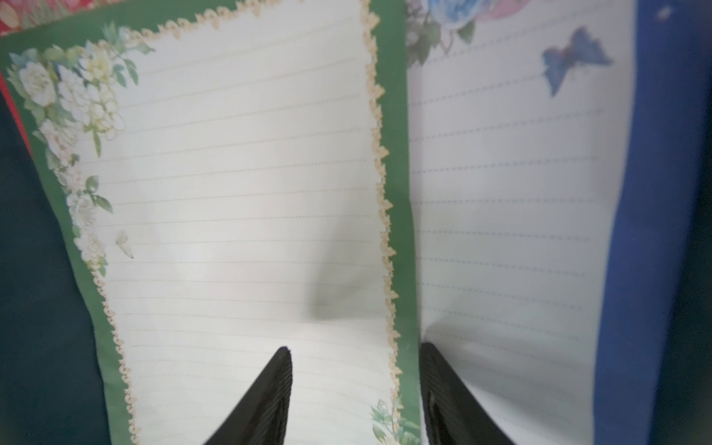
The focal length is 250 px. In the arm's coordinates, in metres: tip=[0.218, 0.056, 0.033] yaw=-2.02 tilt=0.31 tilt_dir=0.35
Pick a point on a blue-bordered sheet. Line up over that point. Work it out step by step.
Blue-bordered sheet: pixel (509, 216)
Spot straight below the gripper: (357, 347)
Gap right in the picture ≈ 0.046 m
Gap up in the picture ≈ 0.055 m
Picture right, in the arm's axes = (cos(yaw), sin(yaw)) = (cos(-2.02), sin(-2.02)) = (-0.434, -0.901)
Picture up, in the arm's axes = (-sin(yaw), cos(yaw)) = (0.901, -0.434)
Move = gap right * picture right + gap up * picture up = 0.046 * (-0.434, -0.901) + 0.055 * (0.901, -0.434) = (0.030, -0.065) m
Target = tip + move = (0.218, 0.056) + (0.030, -0.065) = (0.248, -0.009) m
Length of the move = sqrt(0.030^2 + (-0.065)^2) = 0.072 m
Lined up to begin with (within 0.02 m)? 0.072 >= 0.02, so no
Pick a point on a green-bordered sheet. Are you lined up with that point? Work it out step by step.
Green-bordered sheet: pixel (239, 216)
Spot straight below the gripper: (357, 347)
Gap right in the picture ≈ -0.048 m
Gap up in the picture ≈ 0.049 m
Picture right, in the arm's axes = (cos(yaw), sin(yaw)) = (cos(-2.02), sin(-2.02)) = (-0.434, -0.901)
Picture up, in the arm's axes = (-sin(yaw), cos(yaw)) = (0.901, -0.434)
Move = gap right * picture right + gap up * picture up = -0.048 * (-0.434, -0.901) + 0.049 * (0.901, -0.434) = (0.065, 0.022) m
Target = tip + move = (0.218, 0.056) + (0.065, 0.022) = (0.283, 0.078) m
Length of the move = sqrt(0.065^2 + 0.022^2) = 0.069 m
Lined up (within 0.02 m)? 0.069 >= 0.02, so no
